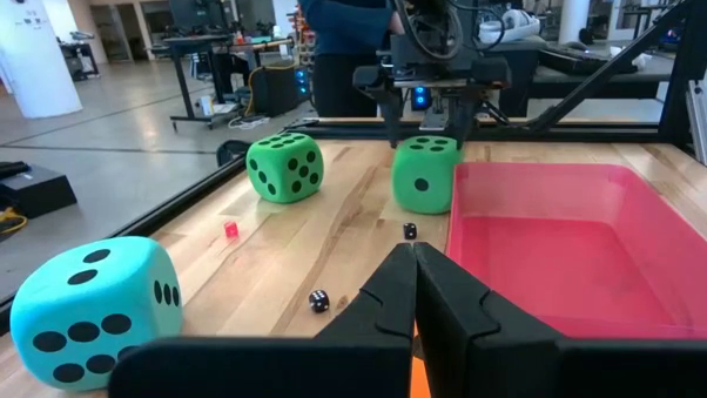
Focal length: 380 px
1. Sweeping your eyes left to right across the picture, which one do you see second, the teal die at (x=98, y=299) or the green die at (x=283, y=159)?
the green die
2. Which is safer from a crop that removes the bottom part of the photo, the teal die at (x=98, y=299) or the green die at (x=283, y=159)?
the green die
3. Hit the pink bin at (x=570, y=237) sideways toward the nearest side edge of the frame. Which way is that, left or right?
right
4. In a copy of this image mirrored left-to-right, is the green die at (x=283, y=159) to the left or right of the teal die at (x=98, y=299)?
left
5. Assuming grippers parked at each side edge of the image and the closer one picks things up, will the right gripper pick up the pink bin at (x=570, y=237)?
yes
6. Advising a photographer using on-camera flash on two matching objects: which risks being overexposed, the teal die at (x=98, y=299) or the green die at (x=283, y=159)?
the teal die
